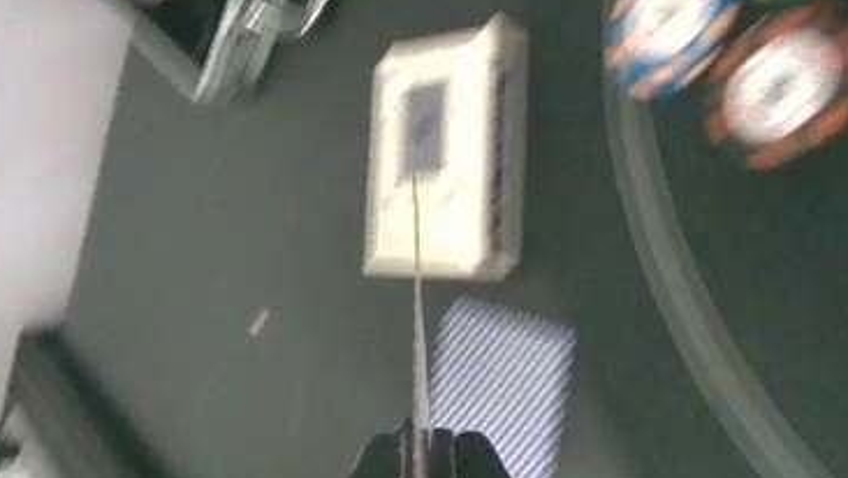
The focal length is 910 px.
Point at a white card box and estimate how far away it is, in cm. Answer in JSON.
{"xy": [450, 89], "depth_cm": 35.2}
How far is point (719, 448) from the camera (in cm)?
26.9
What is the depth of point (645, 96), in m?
0.304
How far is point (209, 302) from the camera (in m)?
0.515
